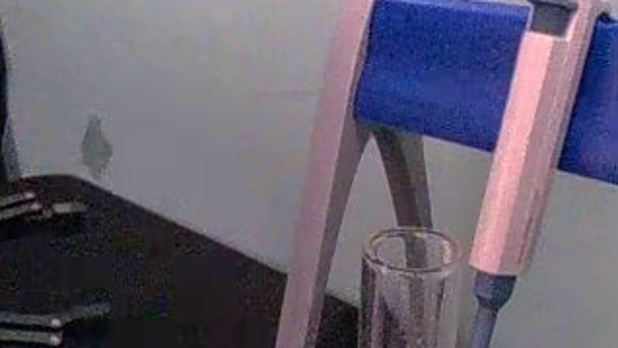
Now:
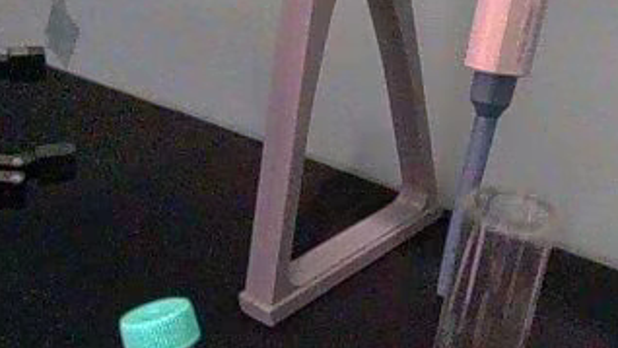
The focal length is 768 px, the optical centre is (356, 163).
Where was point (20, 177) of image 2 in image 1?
[58, 339]
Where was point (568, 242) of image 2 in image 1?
out of view
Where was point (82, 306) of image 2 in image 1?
out of view
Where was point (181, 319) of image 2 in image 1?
out of view
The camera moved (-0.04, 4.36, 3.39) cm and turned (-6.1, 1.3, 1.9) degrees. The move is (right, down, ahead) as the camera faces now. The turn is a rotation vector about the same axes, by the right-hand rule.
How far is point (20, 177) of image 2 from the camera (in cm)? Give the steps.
In image 1: (58, 339)
Lens distortion: small
Without the rotation = (58, 339) rotated by (6.1, -1.3, -1.9) degrees = (48, 266)
Disparity in y = 266 - 177 = 89 px
Pixels from centre = 266 - 163 = 103 px
Depth = (focal length * move down - pixels from centre * move ahead) / disparity = (768 * 4.36 - 103 * 3.39) / 89 = (3348.48 - 349.17) / 89 = 2999.31 / 89 = 33.7 cm
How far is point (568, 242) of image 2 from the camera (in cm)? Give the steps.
In image 1: out of view, so can't triangulate
Depth ~ 48.8 cm
